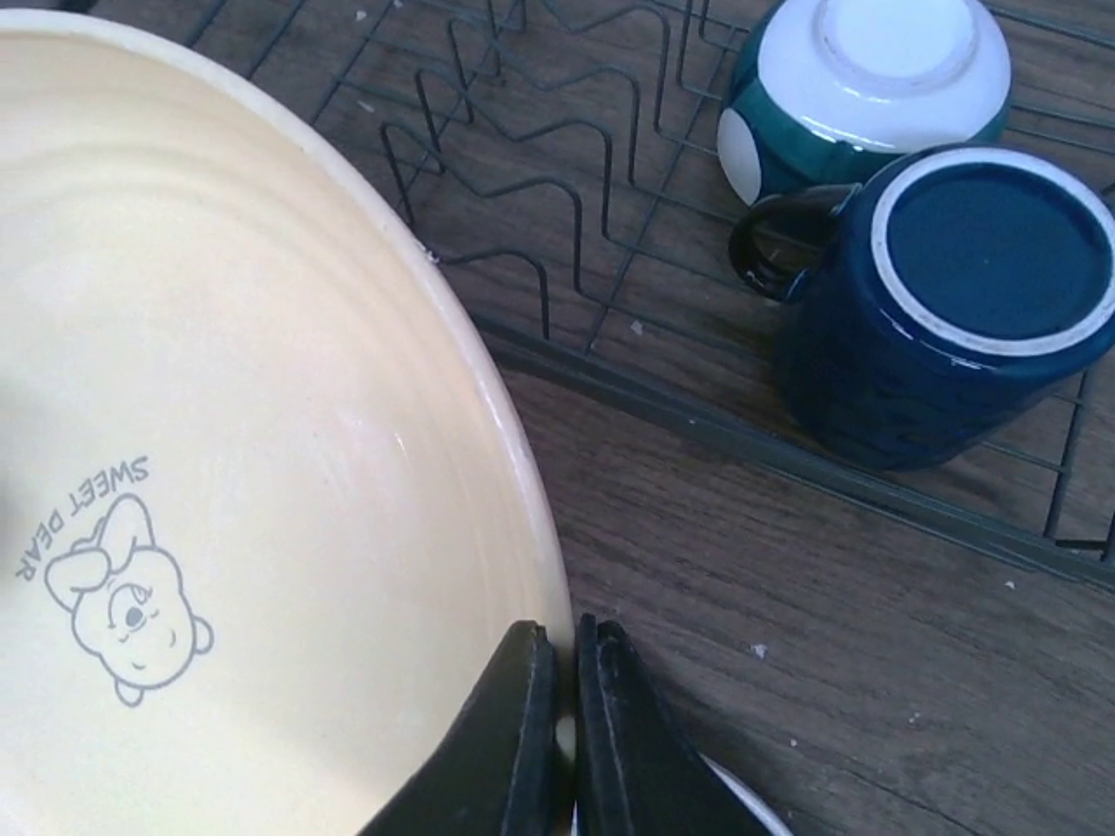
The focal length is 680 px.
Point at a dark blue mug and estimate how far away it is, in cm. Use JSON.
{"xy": [953, 295], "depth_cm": 19.1}
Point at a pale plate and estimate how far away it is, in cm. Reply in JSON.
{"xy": [276, 530], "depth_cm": 12.5}
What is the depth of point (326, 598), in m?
0.123
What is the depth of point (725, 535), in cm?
28.0
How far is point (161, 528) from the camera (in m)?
0.131
